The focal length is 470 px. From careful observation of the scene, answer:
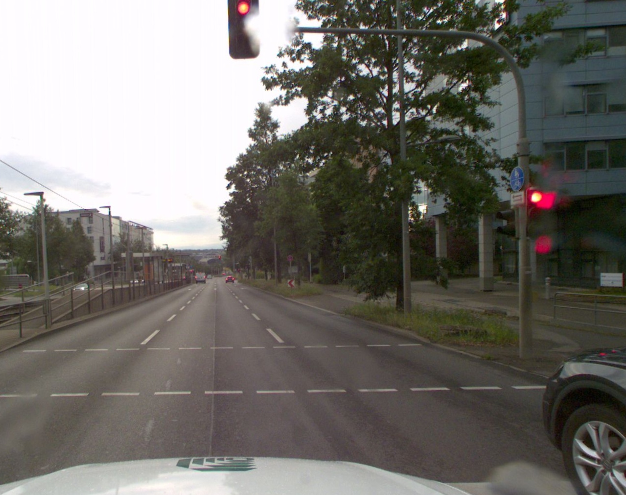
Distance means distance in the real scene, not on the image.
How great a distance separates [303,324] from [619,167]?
1075 inches

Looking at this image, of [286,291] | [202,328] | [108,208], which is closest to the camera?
[202,328]

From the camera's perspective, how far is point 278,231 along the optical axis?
1526 inches

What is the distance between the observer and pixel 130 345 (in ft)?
33.8

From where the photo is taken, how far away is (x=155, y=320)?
16398 mm

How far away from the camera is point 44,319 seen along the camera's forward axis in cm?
1430

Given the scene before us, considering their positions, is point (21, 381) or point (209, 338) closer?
point (21, 381)

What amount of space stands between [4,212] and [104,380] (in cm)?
5115

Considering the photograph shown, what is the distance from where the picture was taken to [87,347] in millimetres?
9919

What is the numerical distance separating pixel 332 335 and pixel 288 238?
986 inches

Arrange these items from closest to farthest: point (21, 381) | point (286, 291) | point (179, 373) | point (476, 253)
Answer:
point (21, 381) → point (179, 373) → point (286, 291) → point (476, 253)

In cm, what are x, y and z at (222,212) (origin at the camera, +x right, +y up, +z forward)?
(-933, 345, 4715)

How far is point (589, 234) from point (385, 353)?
107 feet

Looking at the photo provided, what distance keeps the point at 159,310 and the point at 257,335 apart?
11.1m

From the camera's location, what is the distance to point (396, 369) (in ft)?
26.6

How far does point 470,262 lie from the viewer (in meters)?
58.7

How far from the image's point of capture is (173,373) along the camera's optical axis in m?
7.43

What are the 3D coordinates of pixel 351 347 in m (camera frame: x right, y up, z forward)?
(0.72, -2.11, 10.44)

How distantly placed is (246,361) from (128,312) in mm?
13742

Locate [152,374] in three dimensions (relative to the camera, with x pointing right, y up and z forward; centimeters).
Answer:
(-262, -203, 728)

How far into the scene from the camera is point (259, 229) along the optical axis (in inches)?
1759

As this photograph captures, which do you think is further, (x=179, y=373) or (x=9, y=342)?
(x=9, y=342)

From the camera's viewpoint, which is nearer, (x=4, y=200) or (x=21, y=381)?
(x=21, y=381)
